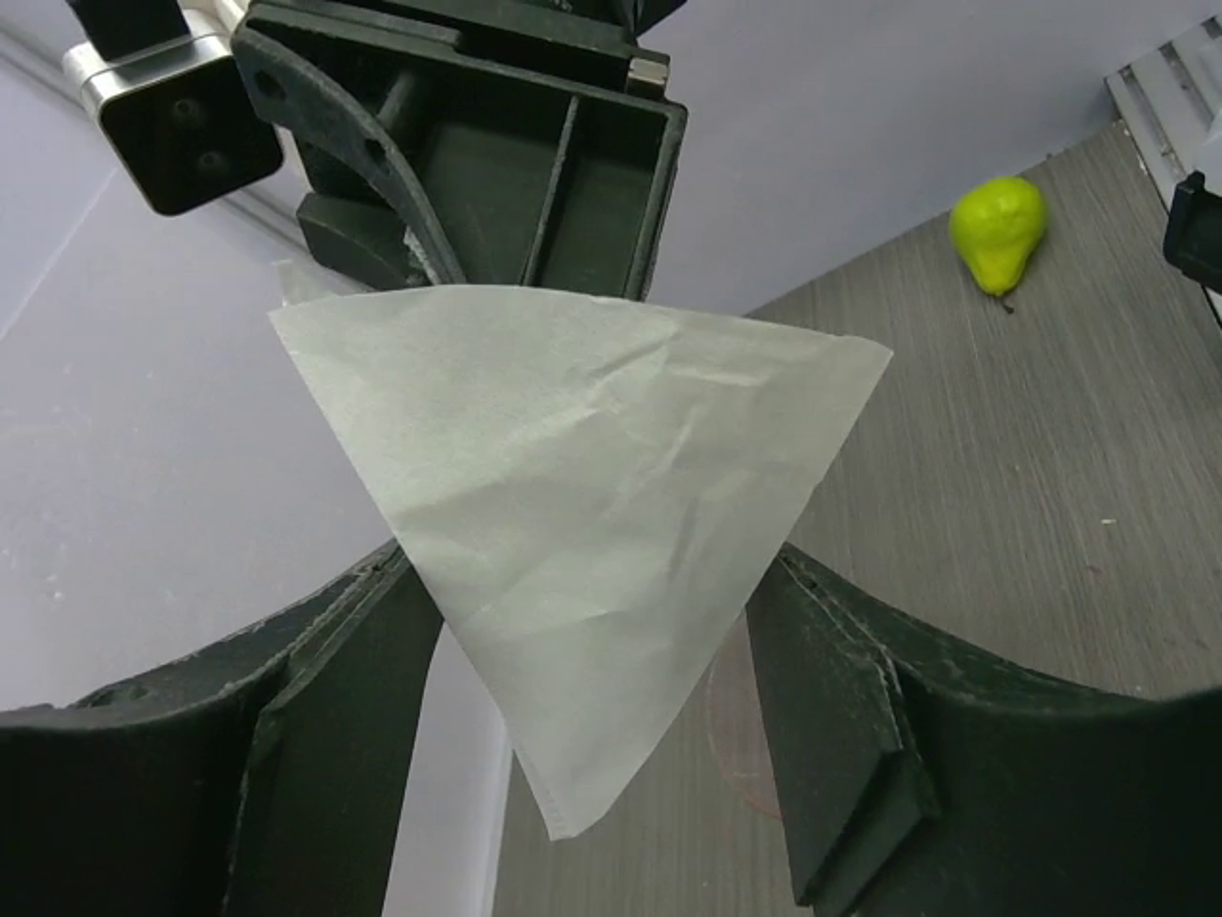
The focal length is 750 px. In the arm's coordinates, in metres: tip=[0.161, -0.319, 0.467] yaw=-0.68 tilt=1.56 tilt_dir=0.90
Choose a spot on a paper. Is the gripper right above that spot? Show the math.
Paper: at (592, 469)
Where the gripper would land: (595, 554)
Error right in the image ≈ 0.024 m
Error up in the image ≈ -0.006 m, after correcting for the viewing angle (in raw pixels, the point is above the landing spot)
Image right, in the arm's axes = (cos(yaw), sin(yaw)) = (cos(-0.68), sin(-0.68)) = (0.778, -0.629)
Image up, in the arm's axes = (-sin(yaw), cos(yaw)) = (0.629, 0.778)
Move = error right × image right + error up × image up = 0.024 × (0.778, -0.629) + (-0.006) × (0.629, 0.778) = (0.015, -0.020) m
Goal = tip + move = (0.161, -0.319) + (0.015, -0.020) = (0.176, -0.339) m
Length of the move = √(0.015² + (-0.020)²) = 0.025 m
Lined up (within 0.02 m)? 0.025 ≥ 0.02, so no
